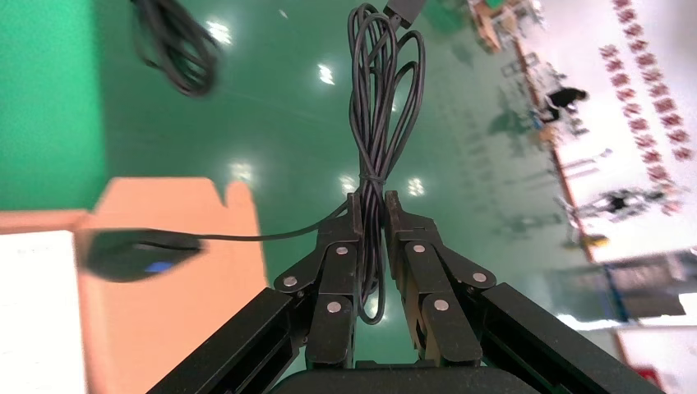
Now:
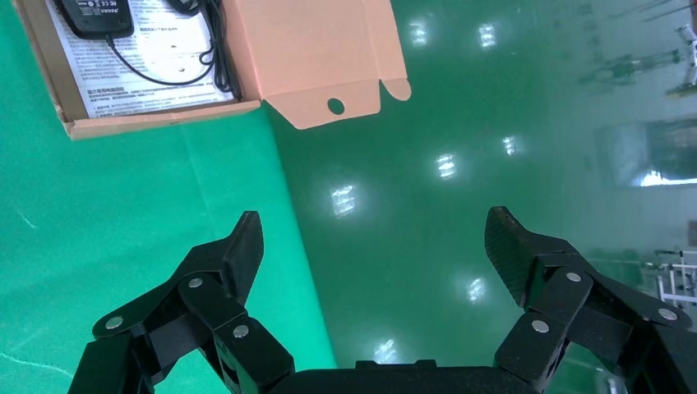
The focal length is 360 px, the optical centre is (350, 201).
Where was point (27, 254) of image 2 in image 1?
out of view
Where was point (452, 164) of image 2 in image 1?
out of view
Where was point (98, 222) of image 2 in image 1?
out of view
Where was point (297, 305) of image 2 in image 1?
out of view
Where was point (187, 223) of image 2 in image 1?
out of view
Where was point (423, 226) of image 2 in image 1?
out of view
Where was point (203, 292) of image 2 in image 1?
on the gripper
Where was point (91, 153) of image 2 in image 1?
out of view
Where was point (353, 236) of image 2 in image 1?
out of view
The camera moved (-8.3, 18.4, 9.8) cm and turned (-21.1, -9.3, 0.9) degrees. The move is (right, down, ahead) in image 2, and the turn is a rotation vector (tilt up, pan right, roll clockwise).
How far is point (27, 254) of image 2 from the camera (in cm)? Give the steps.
In image 1: out of view, so can't triangulate
Depth ≈ 30.5 cm
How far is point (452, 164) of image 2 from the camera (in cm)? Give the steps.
In image 1: out of view, so can't triangulate
Depth ≈ 63.1 cm
